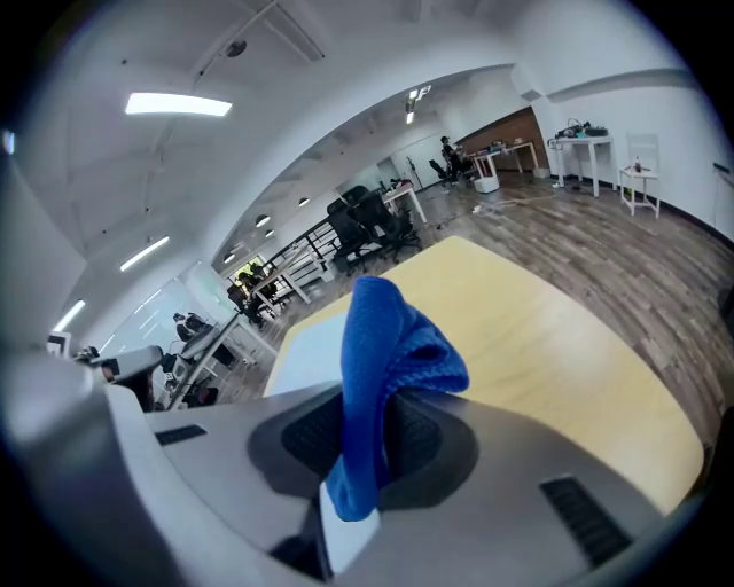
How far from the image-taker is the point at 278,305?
3.937m

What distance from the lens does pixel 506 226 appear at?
1675mm

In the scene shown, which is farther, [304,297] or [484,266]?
[304,297]

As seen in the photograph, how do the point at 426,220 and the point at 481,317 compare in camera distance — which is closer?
the point at 481,317

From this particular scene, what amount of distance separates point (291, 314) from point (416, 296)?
3104mm

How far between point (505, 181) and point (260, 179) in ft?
16.944

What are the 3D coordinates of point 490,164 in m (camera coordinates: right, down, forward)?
(2.523, -2.745, 2.681)

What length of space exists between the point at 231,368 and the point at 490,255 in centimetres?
407.8

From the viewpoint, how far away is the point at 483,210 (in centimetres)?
232.2

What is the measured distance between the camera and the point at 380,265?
2577 millimetres

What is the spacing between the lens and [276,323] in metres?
3.092

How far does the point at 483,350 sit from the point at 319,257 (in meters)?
3.669

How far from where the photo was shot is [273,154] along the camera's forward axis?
2.342 metres

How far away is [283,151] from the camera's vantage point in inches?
91.37

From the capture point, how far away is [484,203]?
8.216ft

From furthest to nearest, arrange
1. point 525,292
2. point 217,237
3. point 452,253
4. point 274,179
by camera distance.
point 217,237 → point 274,179 → point 452,253 → point 525,292

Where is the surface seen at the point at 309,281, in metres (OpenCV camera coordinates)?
(-1.491, -0.327, 4.075)
